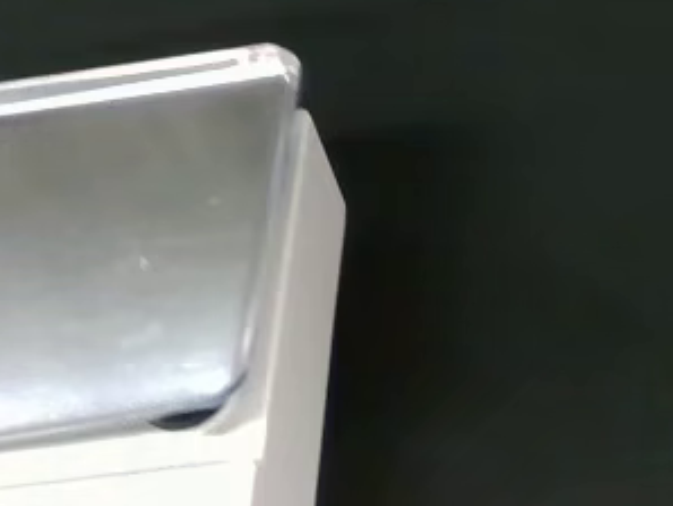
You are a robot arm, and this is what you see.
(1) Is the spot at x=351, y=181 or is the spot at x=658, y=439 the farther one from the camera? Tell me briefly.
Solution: The spot at x=351, y=181, it's more distant.
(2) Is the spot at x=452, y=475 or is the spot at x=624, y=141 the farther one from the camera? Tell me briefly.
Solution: The spot at x=624, y=141, it's more distant.
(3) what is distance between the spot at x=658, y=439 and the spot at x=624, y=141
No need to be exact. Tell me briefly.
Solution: About 139 millimeters apart.
